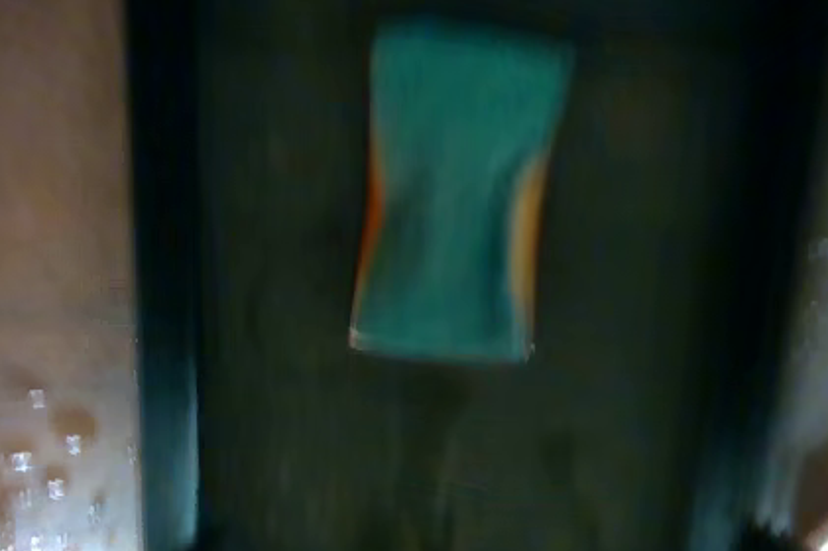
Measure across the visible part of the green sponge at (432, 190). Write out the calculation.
Real span: about 5.9 cm
Opposite edges: (367, 181), (539, 206)
Span in the image = sqrt((539 - 367)^2 + (206 - 181)^2) = 174 px
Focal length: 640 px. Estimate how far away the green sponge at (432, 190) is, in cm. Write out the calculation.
Distance from the camera = focal length * real span / span in the image = 640 * 5.9 / 174 = 21.7 cm
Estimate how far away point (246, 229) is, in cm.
22.5
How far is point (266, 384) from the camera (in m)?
0.236
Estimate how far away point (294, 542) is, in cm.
24.8
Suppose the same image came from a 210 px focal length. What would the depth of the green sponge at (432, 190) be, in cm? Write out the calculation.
Distance from the camera = focal length * real span / span in the image = 210 * 5.9 / 174 = 7.1 cm
